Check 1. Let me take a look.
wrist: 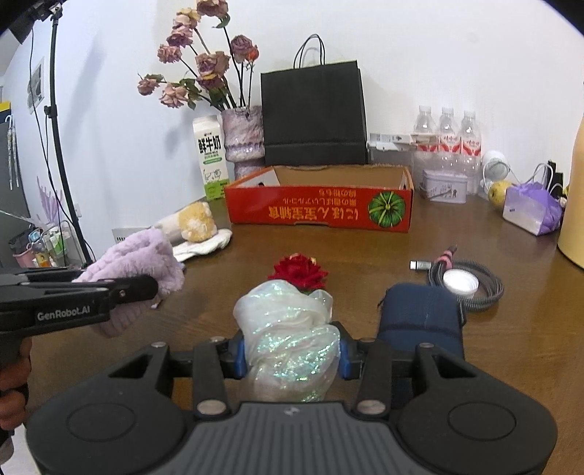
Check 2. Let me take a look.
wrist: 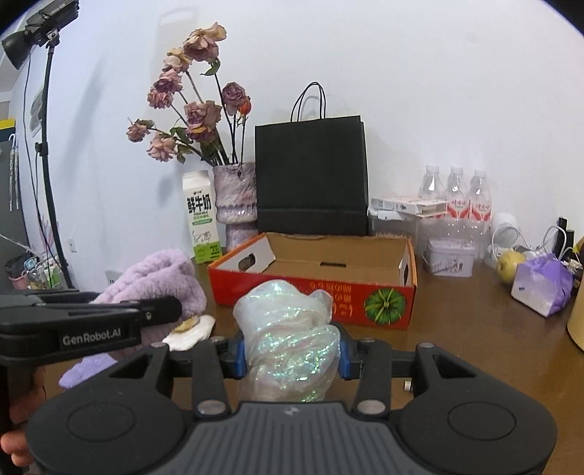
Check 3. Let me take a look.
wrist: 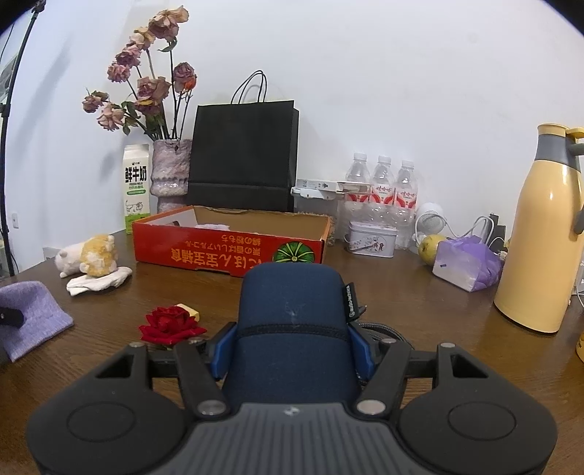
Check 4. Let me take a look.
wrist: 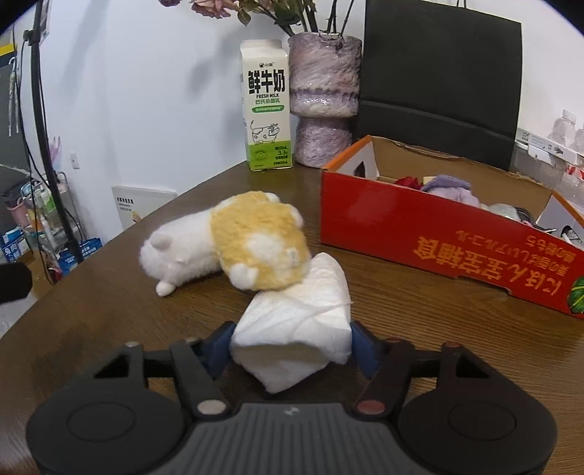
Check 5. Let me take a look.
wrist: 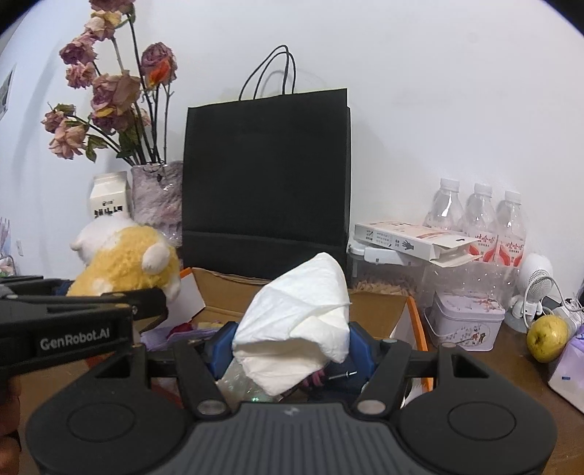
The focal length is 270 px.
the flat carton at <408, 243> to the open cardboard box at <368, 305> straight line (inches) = 3.8
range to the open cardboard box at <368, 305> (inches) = 13.4
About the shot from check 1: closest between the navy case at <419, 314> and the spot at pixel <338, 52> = navy case at <419, 314>
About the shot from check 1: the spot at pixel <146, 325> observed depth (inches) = 10.1
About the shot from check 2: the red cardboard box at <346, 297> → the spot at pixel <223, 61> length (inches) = 29.1
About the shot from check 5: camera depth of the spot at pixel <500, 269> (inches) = 13.4
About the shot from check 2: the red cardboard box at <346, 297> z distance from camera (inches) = 14.4
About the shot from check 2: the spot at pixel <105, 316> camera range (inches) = 4.0
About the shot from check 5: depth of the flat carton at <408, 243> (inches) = 11.7
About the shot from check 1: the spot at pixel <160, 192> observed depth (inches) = 38.0
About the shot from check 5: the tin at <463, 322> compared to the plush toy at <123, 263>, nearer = plush toy
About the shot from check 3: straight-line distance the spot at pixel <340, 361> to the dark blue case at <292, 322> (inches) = 1.1
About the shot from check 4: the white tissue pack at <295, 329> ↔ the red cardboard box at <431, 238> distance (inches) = 5.7
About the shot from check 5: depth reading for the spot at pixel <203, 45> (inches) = 15.6
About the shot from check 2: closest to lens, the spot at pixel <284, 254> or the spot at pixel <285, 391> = spot at pixel <285, 391>
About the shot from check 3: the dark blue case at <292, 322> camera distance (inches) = 4.9
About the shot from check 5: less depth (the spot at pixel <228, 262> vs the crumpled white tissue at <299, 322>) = crumpled white tissue at <299, 322>
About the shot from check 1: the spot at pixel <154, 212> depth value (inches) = 40.4
